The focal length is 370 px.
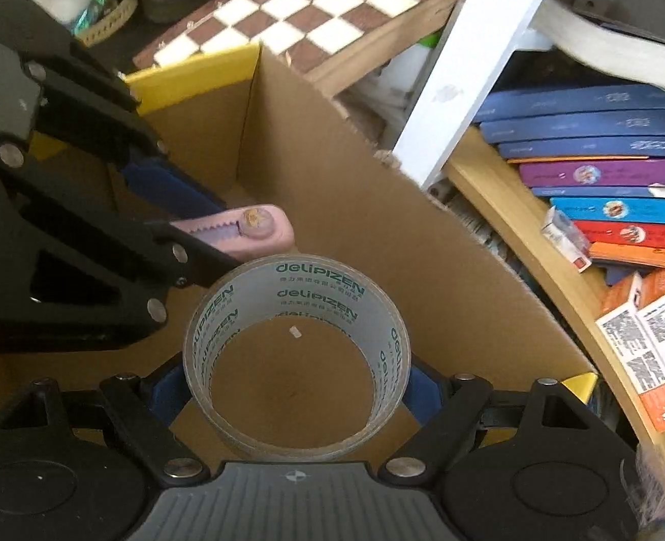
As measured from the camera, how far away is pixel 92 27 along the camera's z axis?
25.6cm

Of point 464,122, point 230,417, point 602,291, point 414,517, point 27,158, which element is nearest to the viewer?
point 414,517

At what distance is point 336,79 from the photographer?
0.871 feet

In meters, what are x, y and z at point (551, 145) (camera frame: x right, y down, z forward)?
(0.198, -0.109, 0.286)

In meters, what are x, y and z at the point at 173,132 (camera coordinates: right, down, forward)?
(-0.088, -0.078, 0.190)

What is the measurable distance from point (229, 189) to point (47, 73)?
0.621 ft

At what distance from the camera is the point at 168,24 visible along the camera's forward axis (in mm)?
288

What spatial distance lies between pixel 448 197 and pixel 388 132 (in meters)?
0.108

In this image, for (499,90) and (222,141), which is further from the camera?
(499,90)

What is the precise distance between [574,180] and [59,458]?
0.369m

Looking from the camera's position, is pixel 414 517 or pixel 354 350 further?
pixel 354 350

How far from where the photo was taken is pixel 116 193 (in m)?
0.189

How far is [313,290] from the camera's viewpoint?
15.5 cm

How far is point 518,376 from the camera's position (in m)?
0.164

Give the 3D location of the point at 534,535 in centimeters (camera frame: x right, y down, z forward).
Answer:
(3.0, 3.7, 3.9)

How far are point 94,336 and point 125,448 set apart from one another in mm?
29

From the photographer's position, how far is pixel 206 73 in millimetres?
173

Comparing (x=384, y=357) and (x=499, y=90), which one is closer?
(x=384, y=357)

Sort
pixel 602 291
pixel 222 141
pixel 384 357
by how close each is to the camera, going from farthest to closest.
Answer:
pixel 602 291, pixel 222 141, pixel 384 357

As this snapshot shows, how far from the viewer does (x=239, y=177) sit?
271mm

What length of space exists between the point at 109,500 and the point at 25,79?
10.9 centimetres

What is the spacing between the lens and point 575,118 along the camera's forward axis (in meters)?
0.256

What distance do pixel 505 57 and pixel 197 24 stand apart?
0.251 meters
